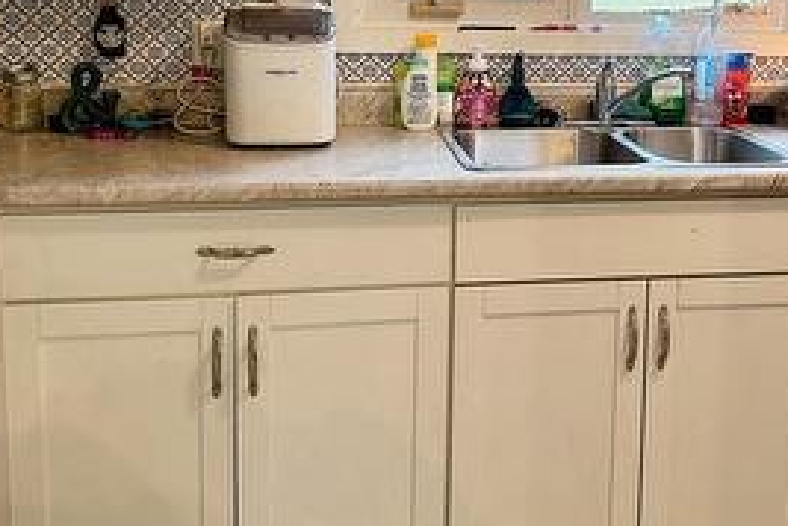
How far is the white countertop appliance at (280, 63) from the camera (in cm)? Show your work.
Opposite edges: (278, 0), (278, 148)
Physical size ≈ 29.4 cm
Size in pixels = 148 - 0 = 148 px
Focal length ≈ 1000 px
Depth = focal length · physical size / size in pixels = 1000 · 29.4 / 148 = 198.6 cm
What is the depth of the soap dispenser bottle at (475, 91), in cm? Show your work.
Opposite edges: (475, 53), (475, 130)
Physical size ≈ 17.8 cm
Size in pixels = 130 - 53 = 77 px
Depth = focal length · physical size / size in pixels = 1000 · 17.8 / 77 = 231.2 cm
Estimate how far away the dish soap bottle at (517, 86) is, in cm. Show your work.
Opposite edges: (521, 53), (517, 127)
Physical size ≈ 17.4 cm
Size in pixels = √((521 - 517)² + (127 - 53)²) = 74 px
Depth = focal length · physical size / size in pixels = 1000 · 17.4 / 74 = 235.1 cm
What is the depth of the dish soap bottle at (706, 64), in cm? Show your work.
Opposite edges: (714, 3), (703, 125)
Physical size ≈ 29.7 cm
Size in pixels = √((714 - 703)² + (125 - 3)²) = 122 px
Depth = focal length · physical size / size in pixels = 1000 · 29.7 / 122 = 243.4 cm
